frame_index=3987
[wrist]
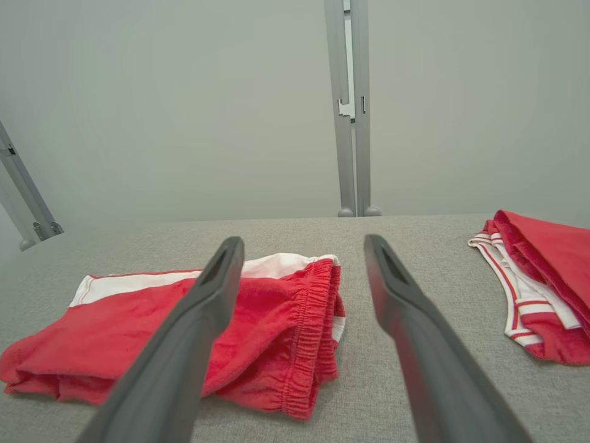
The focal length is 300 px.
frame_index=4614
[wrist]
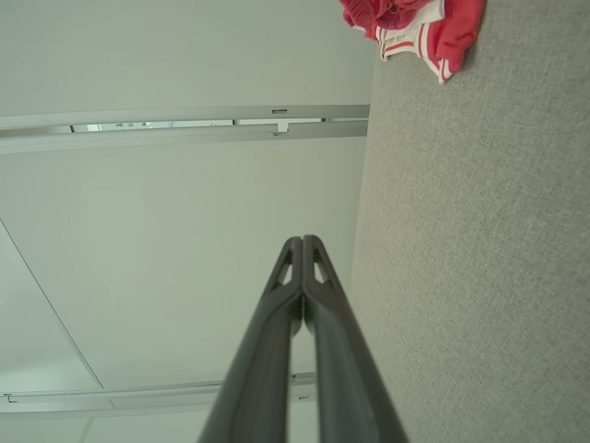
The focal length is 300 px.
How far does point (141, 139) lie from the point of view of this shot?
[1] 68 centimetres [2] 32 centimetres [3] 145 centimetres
[1]
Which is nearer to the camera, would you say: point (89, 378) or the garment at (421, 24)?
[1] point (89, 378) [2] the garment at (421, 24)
[2]
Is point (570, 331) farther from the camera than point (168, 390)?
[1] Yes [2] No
[2]
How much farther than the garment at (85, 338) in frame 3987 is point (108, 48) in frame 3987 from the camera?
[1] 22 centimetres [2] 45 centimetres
[2]
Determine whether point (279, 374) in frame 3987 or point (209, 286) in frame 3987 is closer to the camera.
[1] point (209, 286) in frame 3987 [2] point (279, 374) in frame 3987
[1]
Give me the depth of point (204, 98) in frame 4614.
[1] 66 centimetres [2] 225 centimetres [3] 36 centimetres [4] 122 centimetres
[1]
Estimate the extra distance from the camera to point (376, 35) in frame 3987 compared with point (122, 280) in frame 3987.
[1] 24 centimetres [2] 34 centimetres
[1]
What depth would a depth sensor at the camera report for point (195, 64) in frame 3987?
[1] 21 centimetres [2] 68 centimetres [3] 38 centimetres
[2]
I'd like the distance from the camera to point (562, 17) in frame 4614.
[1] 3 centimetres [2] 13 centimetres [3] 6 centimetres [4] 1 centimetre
[2]
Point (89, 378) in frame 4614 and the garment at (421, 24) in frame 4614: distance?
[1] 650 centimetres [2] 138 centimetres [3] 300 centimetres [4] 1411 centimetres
[2]
